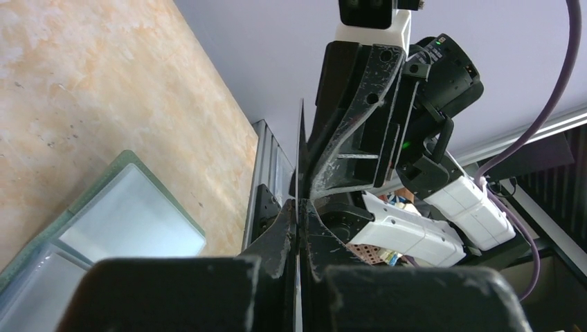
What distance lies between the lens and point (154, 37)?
1.198 feet

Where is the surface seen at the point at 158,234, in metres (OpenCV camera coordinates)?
(-0.102, 0.050, 0.217)

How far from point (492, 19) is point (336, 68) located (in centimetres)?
50.8

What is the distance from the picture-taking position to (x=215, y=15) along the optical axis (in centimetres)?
53.4

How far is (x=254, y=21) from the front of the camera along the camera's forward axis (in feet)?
1.788

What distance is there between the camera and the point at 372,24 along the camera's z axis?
0.716ft

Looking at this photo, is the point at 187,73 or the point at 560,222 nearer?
the point at 187,73

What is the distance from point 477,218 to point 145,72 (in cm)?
44.3

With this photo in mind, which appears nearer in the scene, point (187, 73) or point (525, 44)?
point (187, 73)

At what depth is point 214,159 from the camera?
398 mm

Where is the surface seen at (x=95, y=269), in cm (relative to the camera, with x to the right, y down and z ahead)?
(-2.3, 1.2, 3.3)

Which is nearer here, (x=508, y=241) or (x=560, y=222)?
(x=508, y=241)

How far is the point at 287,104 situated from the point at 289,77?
2.44 inches

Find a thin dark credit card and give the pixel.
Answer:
(302, 153)

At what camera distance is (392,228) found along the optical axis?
1.299 feet

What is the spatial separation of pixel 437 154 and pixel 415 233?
147 mm

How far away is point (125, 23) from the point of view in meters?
0.320

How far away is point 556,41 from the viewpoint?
569 mm
